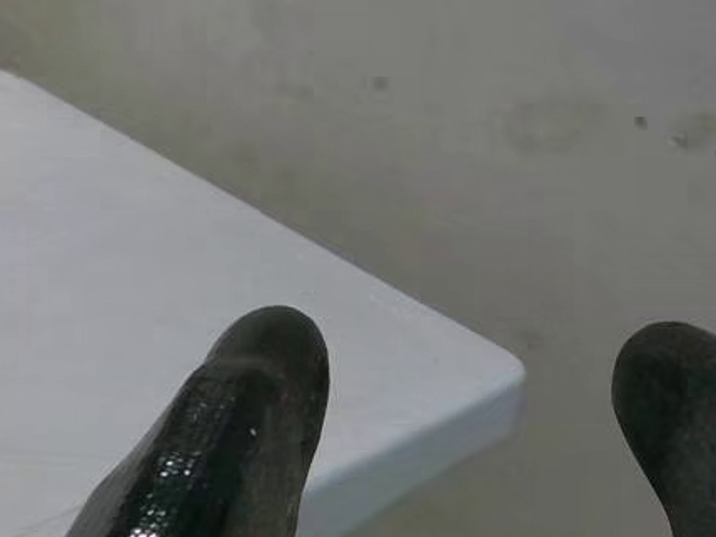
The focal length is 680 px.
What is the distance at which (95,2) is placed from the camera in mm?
878

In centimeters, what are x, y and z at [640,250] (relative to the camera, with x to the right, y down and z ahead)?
(19.5, -1.2, 45.1)

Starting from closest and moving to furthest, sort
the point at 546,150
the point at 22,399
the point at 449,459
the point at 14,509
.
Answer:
1. the point at 14,509
2. the point at 22,399
3. the point at 449,459
4. the point at 546,150

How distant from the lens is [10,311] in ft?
1.15

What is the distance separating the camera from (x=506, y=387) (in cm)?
38.4

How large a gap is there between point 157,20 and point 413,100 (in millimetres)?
416

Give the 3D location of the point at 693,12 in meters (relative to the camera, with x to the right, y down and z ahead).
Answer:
(0.210, -0.161, 0.407)

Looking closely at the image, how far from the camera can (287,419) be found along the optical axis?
79mm

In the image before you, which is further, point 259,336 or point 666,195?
point 666,195

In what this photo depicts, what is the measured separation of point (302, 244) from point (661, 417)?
0.43 meters

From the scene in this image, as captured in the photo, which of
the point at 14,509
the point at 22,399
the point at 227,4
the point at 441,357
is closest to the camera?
the point at 14,509

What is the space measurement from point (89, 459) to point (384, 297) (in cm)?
23.3

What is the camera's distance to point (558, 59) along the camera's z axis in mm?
473

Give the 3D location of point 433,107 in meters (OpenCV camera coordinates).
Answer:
(0.062, -0.131, 0.552)

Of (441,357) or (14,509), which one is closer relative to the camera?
(14,509)

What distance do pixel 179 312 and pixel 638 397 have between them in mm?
322

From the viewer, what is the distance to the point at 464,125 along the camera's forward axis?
20.97 inches

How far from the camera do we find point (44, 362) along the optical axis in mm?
316

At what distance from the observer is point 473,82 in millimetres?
523

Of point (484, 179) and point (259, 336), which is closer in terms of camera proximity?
point (259, 336)

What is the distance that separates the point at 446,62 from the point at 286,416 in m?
0.50

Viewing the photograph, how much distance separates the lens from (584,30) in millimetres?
457

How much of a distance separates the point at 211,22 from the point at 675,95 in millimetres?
552
